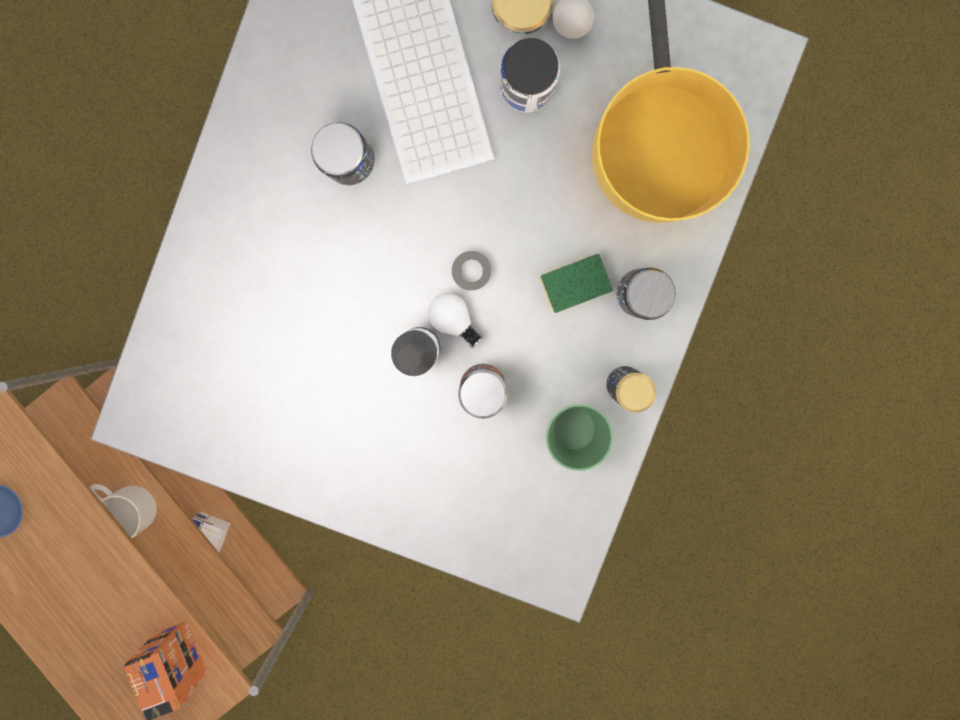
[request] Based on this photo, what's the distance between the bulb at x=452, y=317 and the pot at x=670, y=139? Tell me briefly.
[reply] approx 0.40 m
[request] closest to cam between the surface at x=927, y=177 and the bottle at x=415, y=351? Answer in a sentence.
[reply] That would be the bottle at x=415, y=351.
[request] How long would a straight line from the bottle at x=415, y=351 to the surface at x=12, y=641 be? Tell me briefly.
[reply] approx 1.65 m
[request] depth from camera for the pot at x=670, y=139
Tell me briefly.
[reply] Somewhere near 1.65 m.
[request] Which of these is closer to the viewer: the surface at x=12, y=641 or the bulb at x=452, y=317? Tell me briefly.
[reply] Closer: the bulb at x=452, y=317
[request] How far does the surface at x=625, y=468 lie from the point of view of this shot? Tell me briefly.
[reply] Around 1.69 m.
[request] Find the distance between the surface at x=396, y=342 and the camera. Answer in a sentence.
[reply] It's roughly 1.53 m from the lens.
